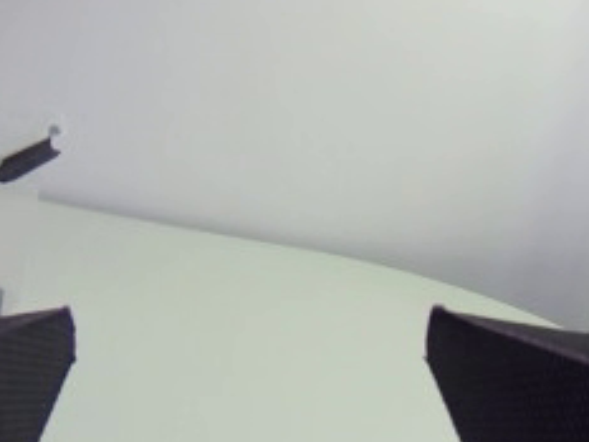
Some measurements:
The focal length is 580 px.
Prompt: From this vantage point, how far off is pixel (x=44, y=380)?
A: 8.8 cm
B: 14.3 cm
C: 23.0 cm
Response: A

Prompt: Is the camera more than 100 cm away from pixel (x=104, y=137)?
A: No
B: Yes
Response: A

Prompt: Judging by depth only, is pixel (x=499, y=31) nearer to the viewer than pixel (x=506, y=420)?
A: No
B: Yes
Response: A

Prompt: Looking at this photo, what's the depth of pixel (x=448, y=178)?
A: 80.2 cm
B: 45.9 cm
Response: A

Prompt: Tell me if pixel (x=425, y=218) is nearer to the camera than 40 cm.
A: Yes
B: No
Response: B

Prompt: Please report the distance between the lens and pixel (x=54, y=165).
A: 76.2 cm
B: 35.4 cm
Response: A

Prompt: What is the true 3D distance from pixel (x=506, y=420) to pixel (x=54, y=165)?
A: 49.7 cm
B: 78.4 cm
C: 31.5 cm
Response: B

